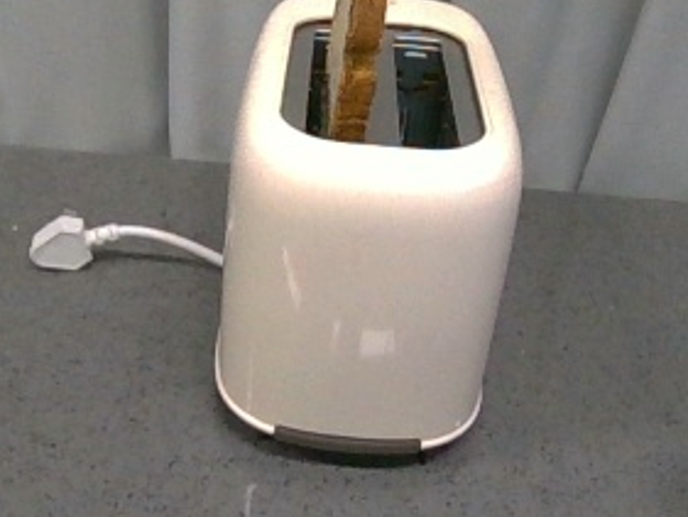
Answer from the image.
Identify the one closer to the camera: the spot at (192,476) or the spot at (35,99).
spot at (192,476)

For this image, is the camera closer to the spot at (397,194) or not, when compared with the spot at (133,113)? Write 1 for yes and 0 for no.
1

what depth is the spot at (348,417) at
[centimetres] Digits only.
46.6

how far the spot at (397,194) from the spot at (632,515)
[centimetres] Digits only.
20.4

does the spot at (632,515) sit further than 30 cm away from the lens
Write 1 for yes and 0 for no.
1

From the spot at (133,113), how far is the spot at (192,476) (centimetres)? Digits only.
33.9

